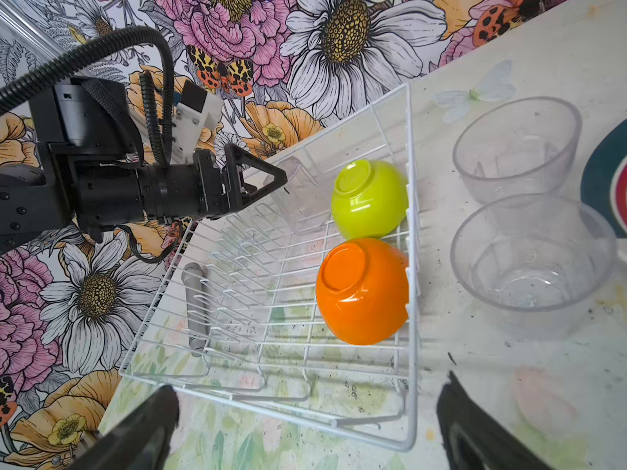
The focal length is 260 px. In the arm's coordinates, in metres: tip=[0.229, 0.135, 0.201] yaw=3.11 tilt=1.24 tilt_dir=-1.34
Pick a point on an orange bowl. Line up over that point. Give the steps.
Orange bowl: pixel (361, 279)
Where the gripper would land: (446, 442)
Offset right in the image: about -0.020 m
Offset up in the image: about 0.116 m
Image right, in the arm's axes = (cos(yaw), sin(yaw)) = (cos(3.11), sin(3.11)) = (-1.000, 0.032)
Image up, in the arm's axes = (-sin(yaw), cos(yaw)) = (-0.032, -1.000)
Move = offset right * image right + offset up * image up = -0.020 * (-1.000, 0.032) + 0.116 * (-0.032, -1.000) = (0.016, -0.117) m
New position = tip + move = (0.229, 0.135) + (0.016, -0.117) = (0.245, 0.018) m
Distance to move = sqrt(0.016^2 + (-0.117)^2) = 0.118 m
Already lined up (within 0.02 m)? 0.118 >= 0.02, so no
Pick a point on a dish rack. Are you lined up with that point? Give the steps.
Dish rack: pixel (272, 366)
Where the gripper would land: (446, 442)
Offset right in the image: about -0.200 m
Offset up in the image: about 0.094 m
Image right, in the arm's axes = (cos(yaw), sin(yaw)) = (cos(3.11), sin(3.11)) = (-1.000, 0.032)
Image up, in the arm's axes = (-sin(yaw), cos(yaw)) = (-0.032, -1.000)
Move = offset right * image right + offset up * image up = -0.200 * (-1.000, 0.032) + 0.094 * (-0.032, -1.000) = (0.197, -0.100) m
New position = tip + move = (0.229, 0.135) + (0.197, -0.100) = (0.426, 0.035) m
Distance to move = sqrt(0.197^2 + (-0.100)^2) = 0.221 m
Lined up (within 0.02 m)? 0.221 >= 0.02, so no
